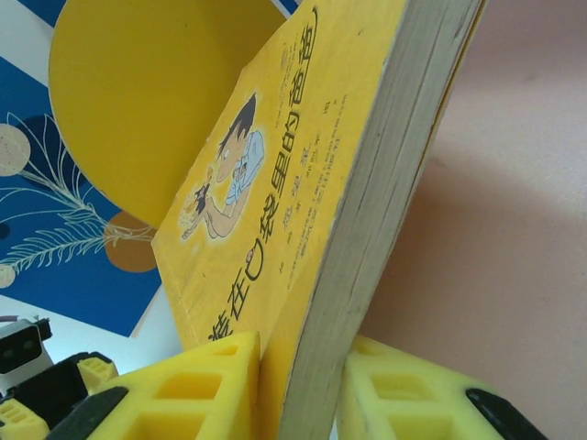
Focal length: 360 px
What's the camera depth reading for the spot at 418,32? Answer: 6.2 centimetres.
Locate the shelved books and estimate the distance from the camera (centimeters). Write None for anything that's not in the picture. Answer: None
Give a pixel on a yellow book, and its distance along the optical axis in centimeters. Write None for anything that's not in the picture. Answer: 303,202, 8.7 centimetres
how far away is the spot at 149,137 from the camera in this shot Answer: 24.7 centimetres.
